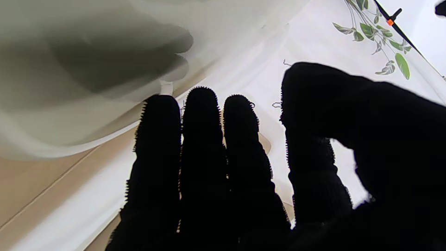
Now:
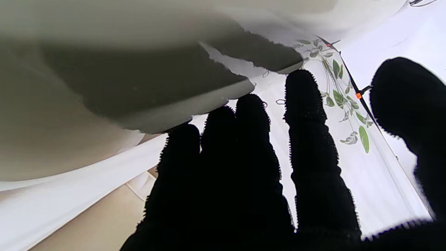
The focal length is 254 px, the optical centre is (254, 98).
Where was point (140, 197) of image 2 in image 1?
hidden
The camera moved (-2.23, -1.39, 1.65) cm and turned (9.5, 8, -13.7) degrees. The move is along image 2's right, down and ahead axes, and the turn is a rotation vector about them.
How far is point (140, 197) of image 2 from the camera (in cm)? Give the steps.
Match in image 1: hidden, so can't triangulate
Depth ≈ 34.4 cm
